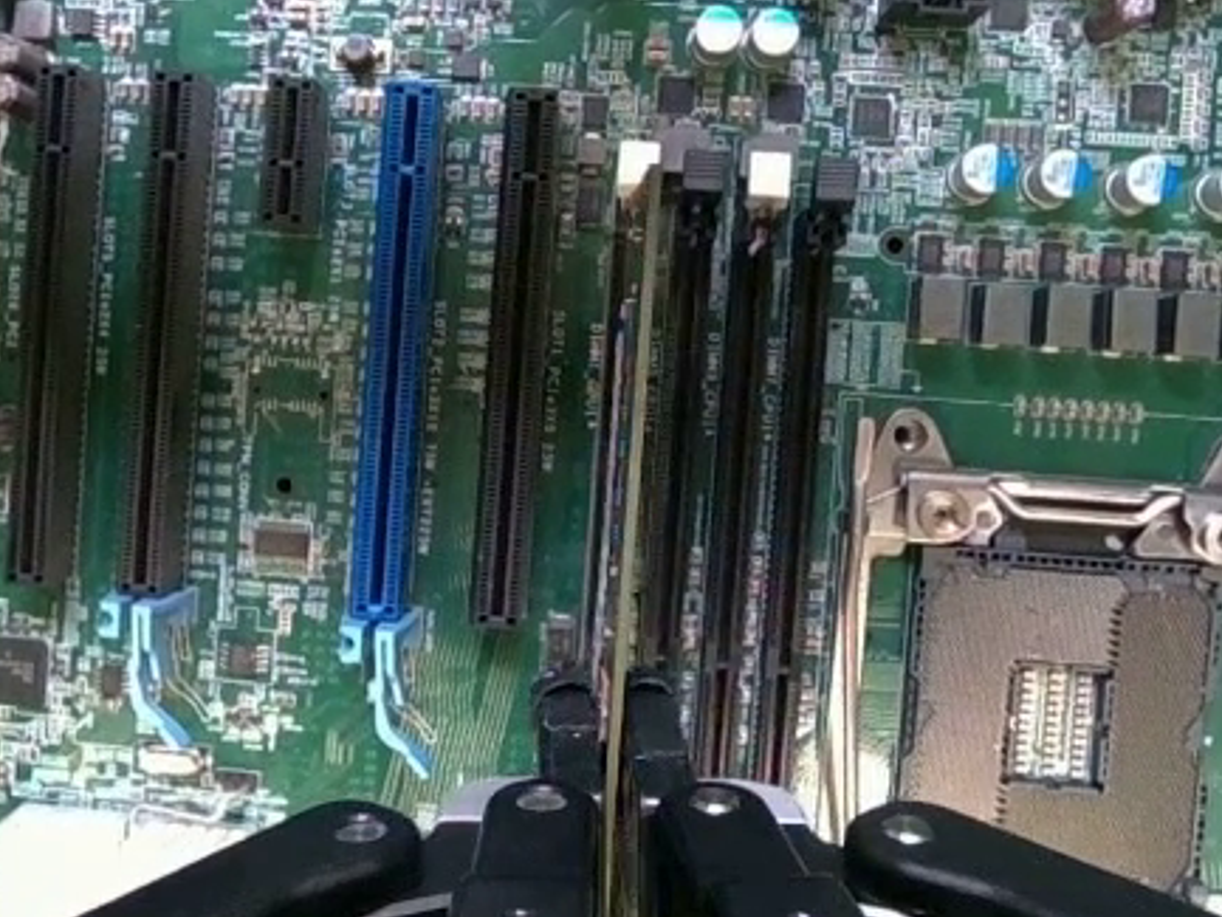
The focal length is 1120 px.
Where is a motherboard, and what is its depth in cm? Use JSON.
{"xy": [263, 447], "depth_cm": 19.9}
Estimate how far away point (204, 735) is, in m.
0.200
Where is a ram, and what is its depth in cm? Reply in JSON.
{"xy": [630, 418], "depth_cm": 19.0}
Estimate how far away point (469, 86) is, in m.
0.196
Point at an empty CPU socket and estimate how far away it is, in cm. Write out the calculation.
Position in the image: (1071, 672)
Opposite edges: (914, 702), (1200, 730)
Size in pixels = sqrt((1200 - 914)^2 + (730 - 702)^2) = 287 px
Physical size: about 4.8 cm
Depth = focal length * physical size / size in pixels = 1120 * 4.8 / 287 = 18.7 cm
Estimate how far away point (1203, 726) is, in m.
0.187
